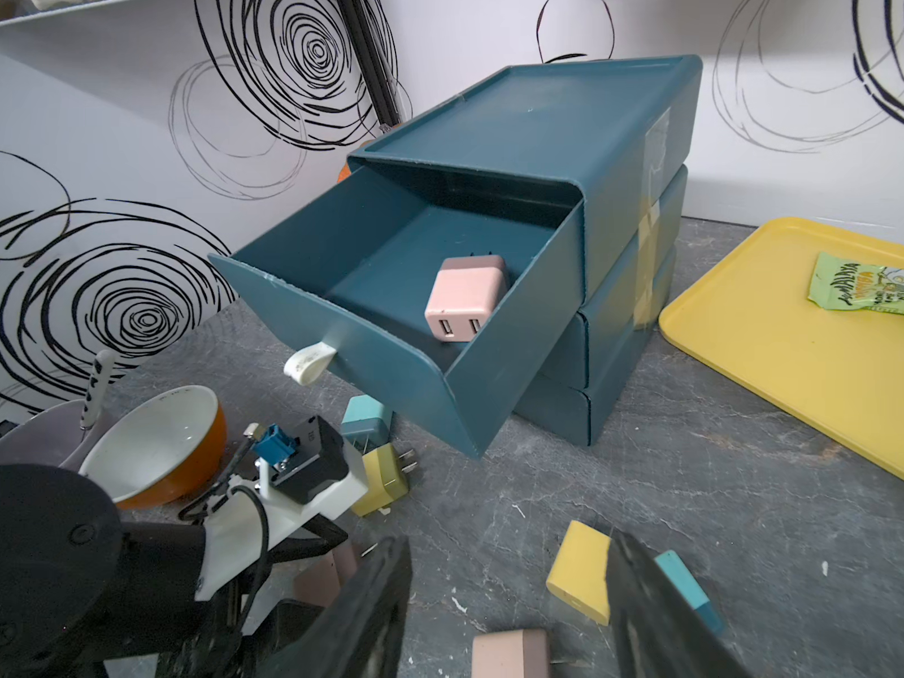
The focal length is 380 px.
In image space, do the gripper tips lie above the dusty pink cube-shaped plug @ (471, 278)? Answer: no
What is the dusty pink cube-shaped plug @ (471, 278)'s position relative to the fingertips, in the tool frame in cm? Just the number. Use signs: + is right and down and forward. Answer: (-2.3, -1.8, 14.7)
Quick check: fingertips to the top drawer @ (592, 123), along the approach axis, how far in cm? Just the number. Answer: 19.9
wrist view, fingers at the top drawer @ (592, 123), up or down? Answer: up
